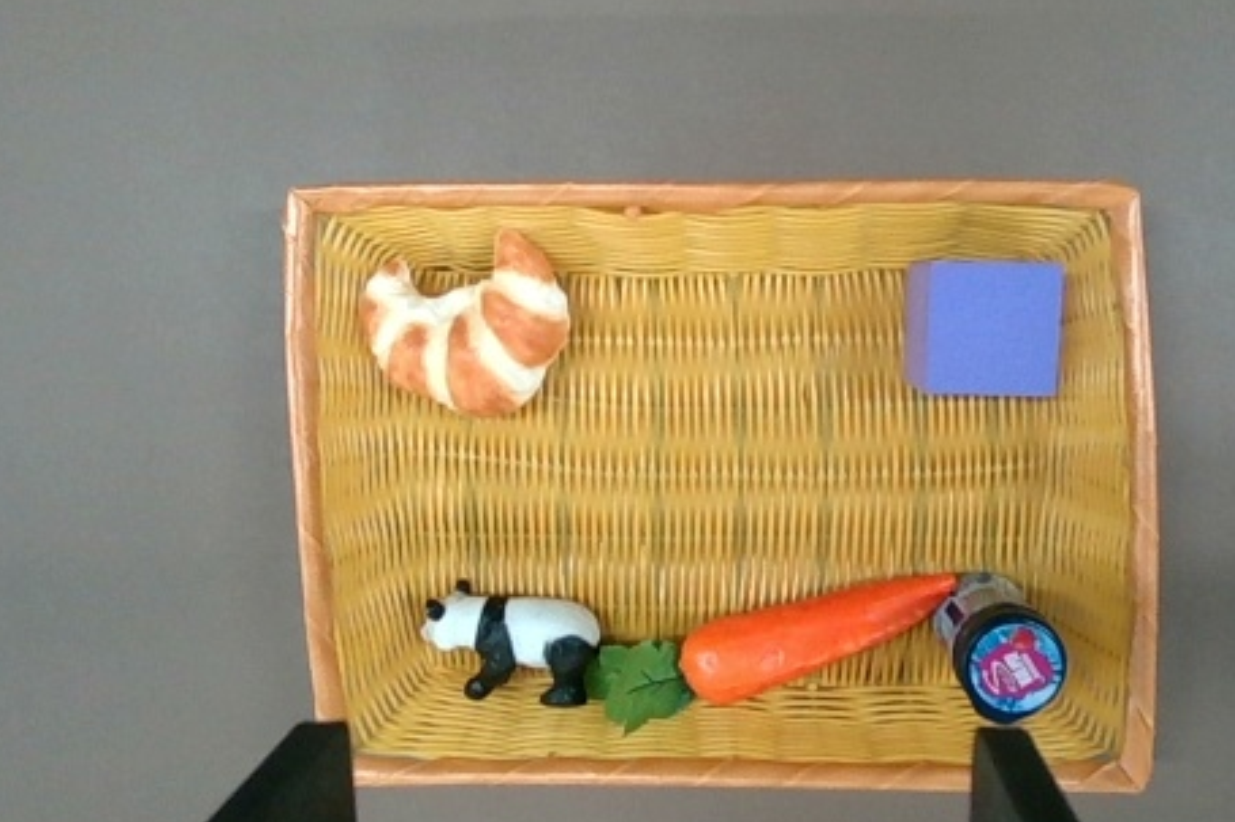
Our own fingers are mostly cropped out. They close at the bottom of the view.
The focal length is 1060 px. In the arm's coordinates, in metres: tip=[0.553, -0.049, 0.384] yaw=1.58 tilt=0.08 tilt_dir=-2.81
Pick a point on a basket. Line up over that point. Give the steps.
Basket: at (728, 448)
Where the gripper would land: (727, 500)
Offset right in the image ≈ 0.000 m
Offset up in the image ≈ 0.026 m
Image right, in the arm's axes = (cos(yaw), sin(yaw)) = (cos(1.58), sin(1.58)) = (-0.009, 1.000)
Image up, in the arm's axes = (-sin(yaw), cos(yaw)) = (-1.000, -0.009)
Move = offset right · image right + offset up · image up = 0.000 · (-0.009, 1.000) + 0.026 · (-1.000, -0.009) = (-0.026, 0.000) m
Goal = tip + move = (0.553, -0.049) + (-0.026, 0.000) = (0.527, -0.049) m
Distance to move = √((-0.026)² + 0.000²) = 0.026 m
Lined up to begin with (within 0.02 m)? 0.026 ≥ 0.02, so no
